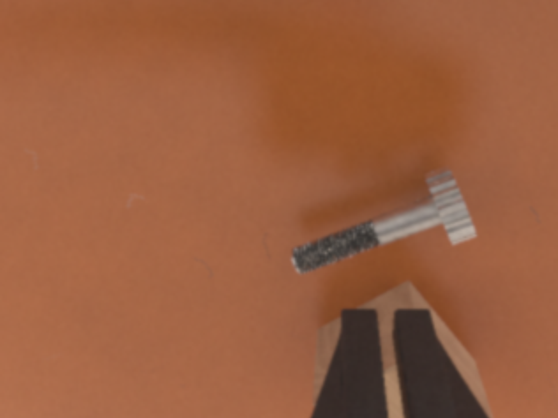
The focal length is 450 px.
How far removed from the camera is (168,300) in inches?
5.93

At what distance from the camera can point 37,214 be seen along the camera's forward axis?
0.457ft

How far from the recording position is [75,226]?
140mm

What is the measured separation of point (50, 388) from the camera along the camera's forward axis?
17.9 centimetres

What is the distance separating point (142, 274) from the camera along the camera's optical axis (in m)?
0.146

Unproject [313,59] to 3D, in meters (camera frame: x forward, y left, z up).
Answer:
(0.106, -0.008, 0.036)

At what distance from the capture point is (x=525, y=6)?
0.307 ft

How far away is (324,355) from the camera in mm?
137

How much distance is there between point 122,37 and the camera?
110mm

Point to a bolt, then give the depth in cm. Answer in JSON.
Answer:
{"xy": [392, 226], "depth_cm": 11.2}
